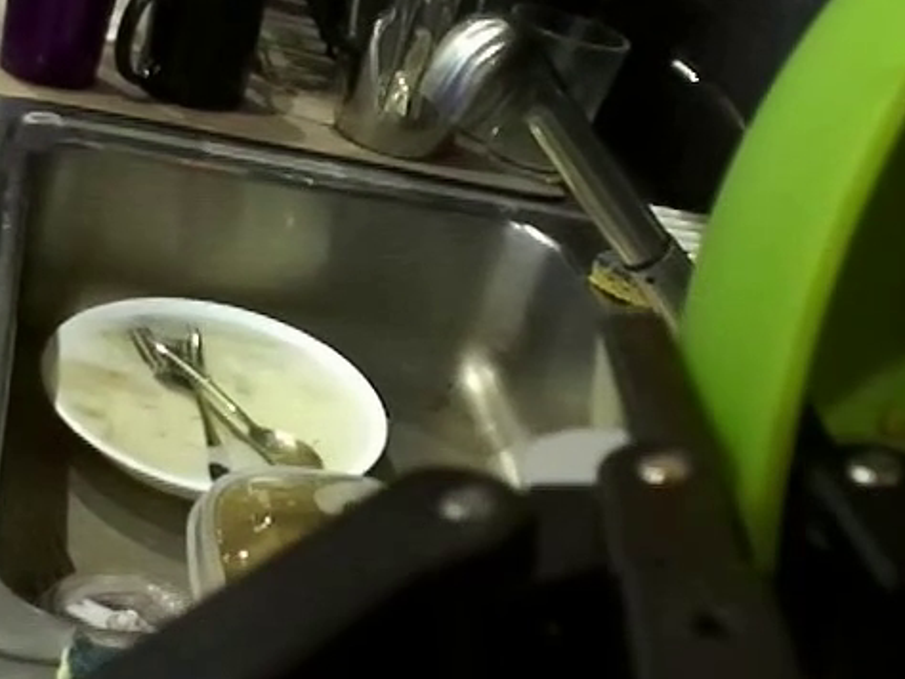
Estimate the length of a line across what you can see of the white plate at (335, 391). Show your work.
Real size ≈ 21.1 cm
Edges: (50, 397), (378, 397)
Apparent size = 378 - 50 = 328 px
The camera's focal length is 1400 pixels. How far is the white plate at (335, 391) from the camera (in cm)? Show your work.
Depth = focal length × real size / apparent size = 1400 × 21.1 / 328 = 90.1 cm
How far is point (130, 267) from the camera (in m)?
0.978
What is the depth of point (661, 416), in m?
0.141
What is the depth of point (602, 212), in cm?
74.3
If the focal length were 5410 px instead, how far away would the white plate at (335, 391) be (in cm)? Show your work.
Depth = focal length × real size / apparent size = 5410 × 21.1 / 328 = 348.0 cm
